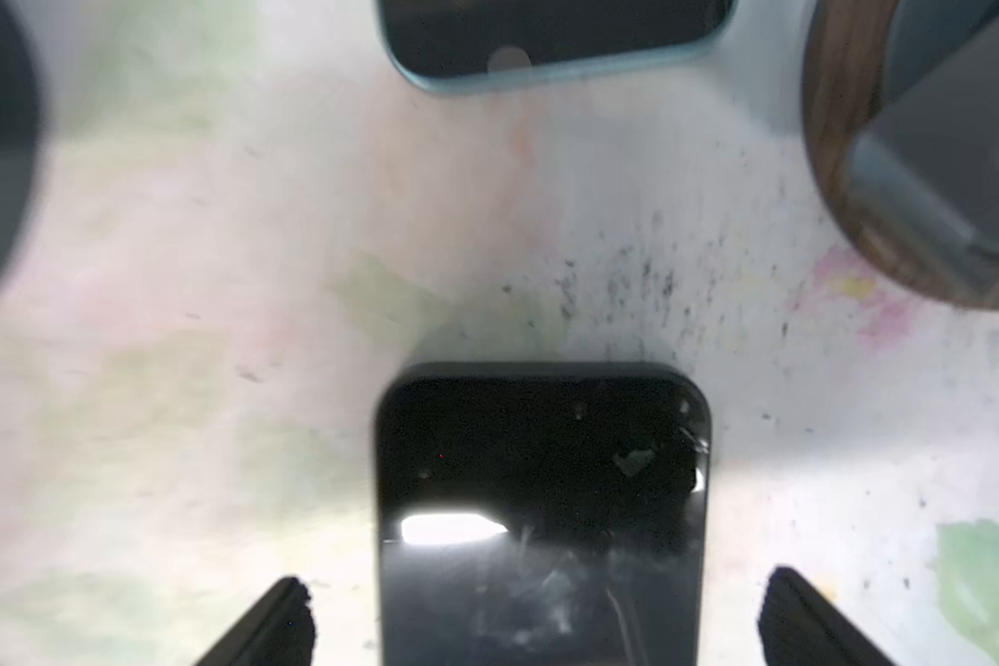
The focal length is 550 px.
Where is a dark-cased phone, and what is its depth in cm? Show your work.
Position in the image: (540, 470)
Edges: (380, 558), (702, 558)
Size in the image = 702 - 380 = 322 px
Actual size ≈ 7.1 cm
Distance from the camera = focal length * actual size / size in the image = 550 * 7.1 / 322 = 12.1 cm
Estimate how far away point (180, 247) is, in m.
0.116
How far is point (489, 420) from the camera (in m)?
0.115
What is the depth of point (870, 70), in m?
0.112
